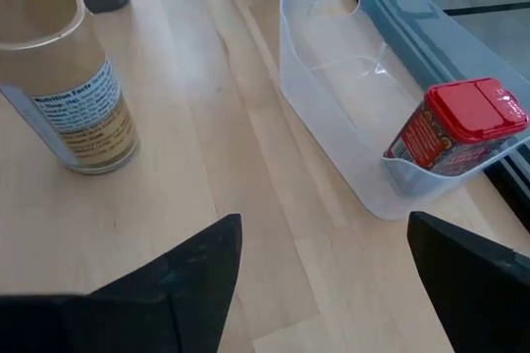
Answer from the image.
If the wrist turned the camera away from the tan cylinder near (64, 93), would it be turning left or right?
right
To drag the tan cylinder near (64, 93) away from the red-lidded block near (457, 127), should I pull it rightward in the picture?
no
